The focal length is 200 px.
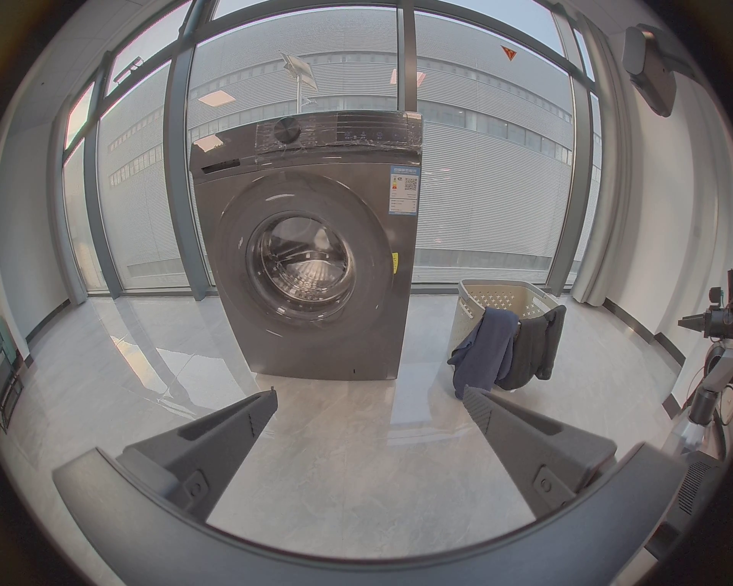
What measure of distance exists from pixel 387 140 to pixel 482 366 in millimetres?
667

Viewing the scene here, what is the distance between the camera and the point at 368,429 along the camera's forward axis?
1.830 ft

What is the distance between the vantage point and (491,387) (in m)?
0.58

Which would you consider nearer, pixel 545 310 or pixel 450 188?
pixel 545 310

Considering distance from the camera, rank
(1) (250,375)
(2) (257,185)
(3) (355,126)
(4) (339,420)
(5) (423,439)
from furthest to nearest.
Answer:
1. (1) (250,375)
2. (4) (339,420)
3. (5) (423,439)
4. (2) (257,185)
5. (3) (355,126)

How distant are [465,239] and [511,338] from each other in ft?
3.10

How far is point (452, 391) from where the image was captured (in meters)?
0.68

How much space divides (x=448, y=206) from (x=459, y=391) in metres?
1.08

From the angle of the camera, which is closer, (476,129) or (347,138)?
(347,138)

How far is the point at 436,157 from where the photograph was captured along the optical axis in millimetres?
1026

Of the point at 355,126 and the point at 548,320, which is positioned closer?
the point at 355,126

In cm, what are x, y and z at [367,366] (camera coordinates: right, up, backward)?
(0.5, -26.1, -67.7)

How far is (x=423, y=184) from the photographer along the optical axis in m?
1.11

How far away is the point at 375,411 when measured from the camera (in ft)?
2.03

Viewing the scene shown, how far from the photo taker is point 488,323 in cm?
52.0

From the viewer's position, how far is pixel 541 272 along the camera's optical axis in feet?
4.64

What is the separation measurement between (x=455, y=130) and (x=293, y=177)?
1.16 metres

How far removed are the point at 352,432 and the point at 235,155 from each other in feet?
2.72

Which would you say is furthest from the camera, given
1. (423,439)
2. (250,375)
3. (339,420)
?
(250,375)

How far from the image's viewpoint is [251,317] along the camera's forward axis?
58.0 cm

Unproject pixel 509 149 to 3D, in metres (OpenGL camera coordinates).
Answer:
(0.963, 0.966, -0.969)

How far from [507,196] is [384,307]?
1.31 metres

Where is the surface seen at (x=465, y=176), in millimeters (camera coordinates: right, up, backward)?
(637, 747, -1074)
